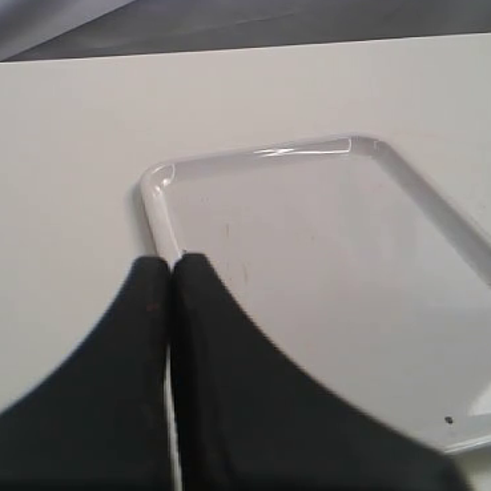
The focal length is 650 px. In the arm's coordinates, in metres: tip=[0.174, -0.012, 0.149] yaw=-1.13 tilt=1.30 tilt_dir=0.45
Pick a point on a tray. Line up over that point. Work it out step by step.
Tray: at (385, 293)
Spot straight below the gripper: below the picture
Error right in the picture ≈ 0.116 m
Error up in the picture ≈ 0.173 m
Picture right, in the arm's axes = (cos(yaw), sin(yaw)) = (cos(-1.13), sin(-1.13)) = (0.427, -0.904)
Picture up, in the arm's axes = (-sin(yaw), cos(yaw)) = (0.904, 0.427)
Move = error right × picture right + error up × picture up = 0.116 × (0.427, -0.904) + 0.173 × (0.904, 0.427) = (0.206, -0.031) m
Goal = tip + move = (0.174, -0.012) + (0.206, -0.031) = (0.380, -0.043) m
Length of the move = √(0.206² + (-0.031)²) = 0.208 m
Lined up before moving (within 0.02 m)? 0.208 ≥ 0.02, so no
